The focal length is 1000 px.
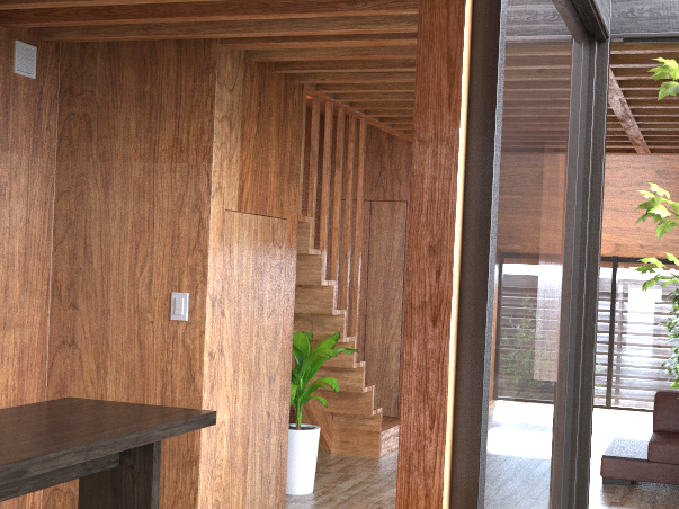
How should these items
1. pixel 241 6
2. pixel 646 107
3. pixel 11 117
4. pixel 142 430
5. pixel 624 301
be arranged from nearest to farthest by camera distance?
pixel 142 430 → pixel 241 6 → pixel 11 117 → pixel 646 107 → pixel 624 301

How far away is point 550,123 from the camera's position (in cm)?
310

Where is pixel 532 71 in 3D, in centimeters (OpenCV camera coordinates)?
(54, -51, 277)

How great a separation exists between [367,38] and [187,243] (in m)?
1.22

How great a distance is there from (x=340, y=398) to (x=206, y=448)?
7.65 ft

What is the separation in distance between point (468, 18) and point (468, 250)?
0.47 meters

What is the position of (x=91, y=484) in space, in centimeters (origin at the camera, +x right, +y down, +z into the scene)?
(-99, 93, 406)

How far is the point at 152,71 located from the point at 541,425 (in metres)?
2.52

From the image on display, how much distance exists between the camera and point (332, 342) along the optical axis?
6.02m

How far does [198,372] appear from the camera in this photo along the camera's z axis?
453cm

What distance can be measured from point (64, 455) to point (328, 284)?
291 cm

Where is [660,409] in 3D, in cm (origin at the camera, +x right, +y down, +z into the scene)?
(218, 105, 663)

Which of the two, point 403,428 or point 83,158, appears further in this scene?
point 83,158

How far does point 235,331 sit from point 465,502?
2.87 meters

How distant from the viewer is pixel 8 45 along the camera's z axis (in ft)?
14.7

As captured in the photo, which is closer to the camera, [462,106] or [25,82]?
[462,106]

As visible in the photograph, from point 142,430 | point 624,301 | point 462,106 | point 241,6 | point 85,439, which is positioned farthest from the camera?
point 624,301

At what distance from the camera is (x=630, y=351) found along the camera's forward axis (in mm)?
9978

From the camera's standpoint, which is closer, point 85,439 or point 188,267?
point 85,439

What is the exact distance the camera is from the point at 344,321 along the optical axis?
243 inches

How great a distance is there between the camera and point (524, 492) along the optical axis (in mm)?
2937

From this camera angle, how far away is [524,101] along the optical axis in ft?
8.80

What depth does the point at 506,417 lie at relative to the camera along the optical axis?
2627 millimetres
